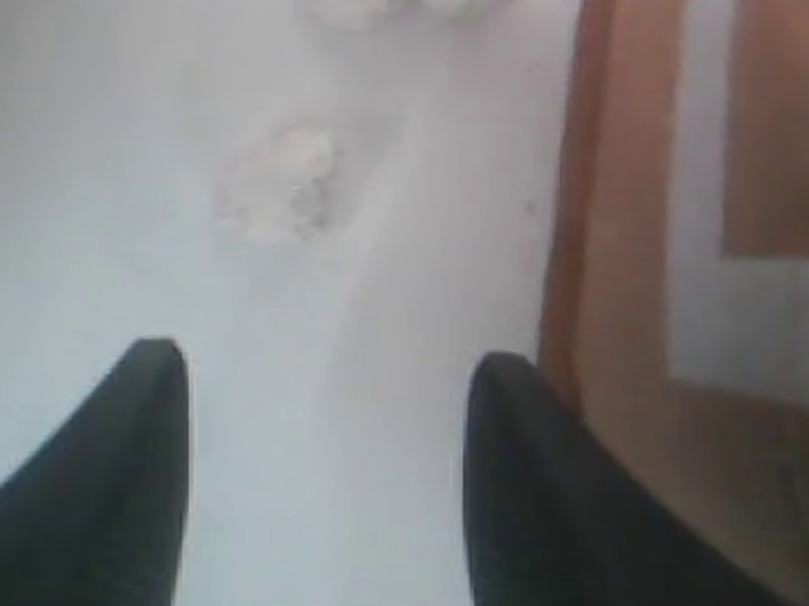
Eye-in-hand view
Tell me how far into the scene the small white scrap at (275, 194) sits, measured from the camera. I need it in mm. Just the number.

164

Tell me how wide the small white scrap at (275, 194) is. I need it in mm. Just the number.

17

